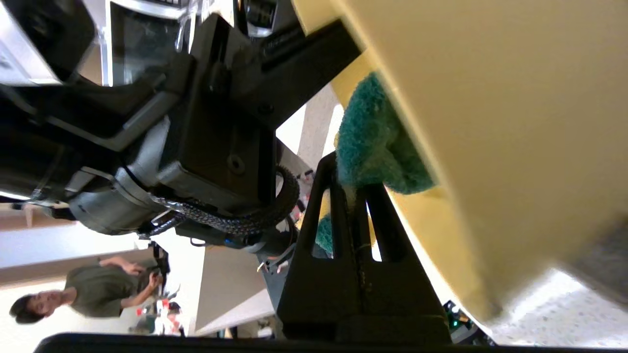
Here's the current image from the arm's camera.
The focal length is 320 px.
Q: Can you tell how far the spot at 111,57 is from the camera? Measure in centimeters.
A: 103.7 cm
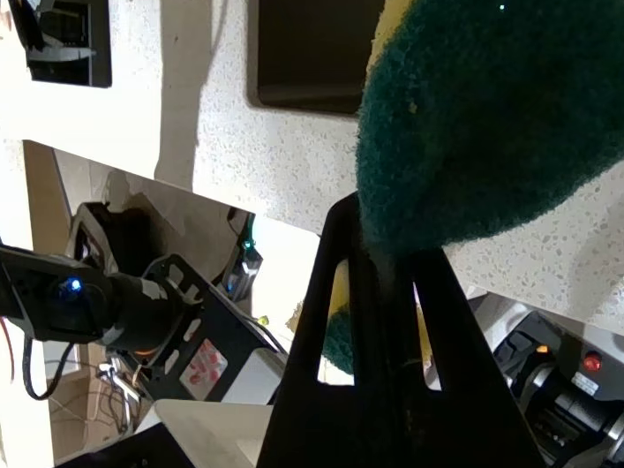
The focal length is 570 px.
Q: Can you tell how far the spot at 304,24 is from the camera? Measure in centimeters.
A: 55.9 cm
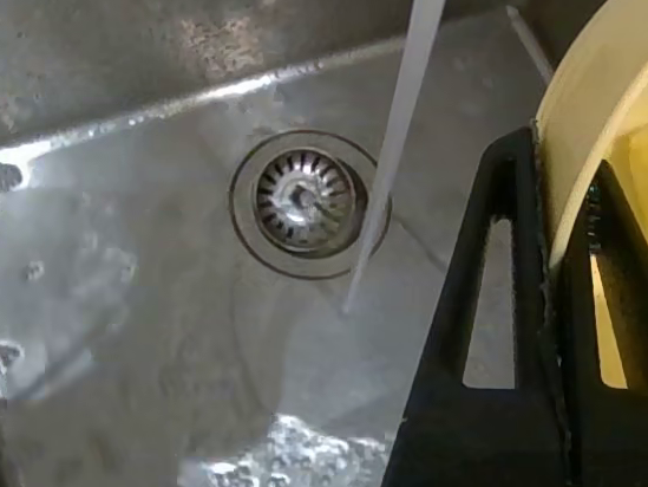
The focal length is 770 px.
Q: Can you tell how far the spot at 182,194 is from the camera? Measure in centimeters.
A: 57.7 cm
